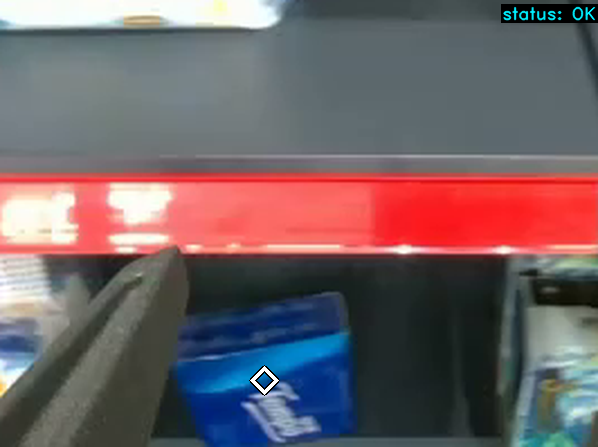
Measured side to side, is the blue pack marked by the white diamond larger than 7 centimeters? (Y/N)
Y
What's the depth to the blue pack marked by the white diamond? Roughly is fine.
66 centimeters
